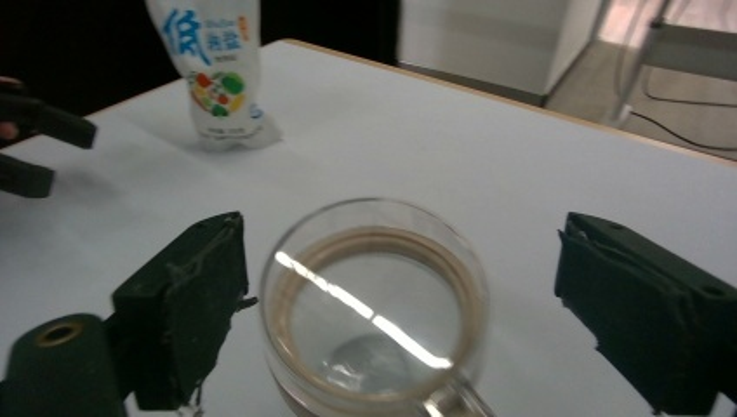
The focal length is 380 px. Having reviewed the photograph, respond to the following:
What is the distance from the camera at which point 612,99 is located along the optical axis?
66.38 inches

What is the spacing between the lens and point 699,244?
0.267 metres

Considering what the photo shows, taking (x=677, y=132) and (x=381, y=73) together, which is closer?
(x=381, y=73)

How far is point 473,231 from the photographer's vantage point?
285 millimetres

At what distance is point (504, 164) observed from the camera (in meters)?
0.345

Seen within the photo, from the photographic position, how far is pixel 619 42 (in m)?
2.100

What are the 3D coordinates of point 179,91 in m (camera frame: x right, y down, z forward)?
(-0.239, -0.149, 0.479)

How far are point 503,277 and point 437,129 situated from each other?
7.47 inches

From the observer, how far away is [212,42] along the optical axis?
30.9 centimetres

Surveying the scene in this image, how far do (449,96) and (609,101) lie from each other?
1.620 m

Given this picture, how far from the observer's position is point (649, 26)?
4.089 feet

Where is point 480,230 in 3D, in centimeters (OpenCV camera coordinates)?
(8.5, 1.7, 28.7)

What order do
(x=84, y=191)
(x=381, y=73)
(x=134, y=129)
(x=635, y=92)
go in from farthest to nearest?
(x=635, y=92) > (x=381, y=73) > (x=134, y=129) > (x=84, y=191)

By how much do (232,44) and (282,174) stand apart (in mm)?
116

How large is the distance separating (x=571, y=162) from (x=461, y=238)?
0.146 meters

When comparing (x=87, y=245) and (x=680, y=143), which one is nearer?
(x=87, y=245)

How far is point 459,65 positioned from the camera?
1.690 metres
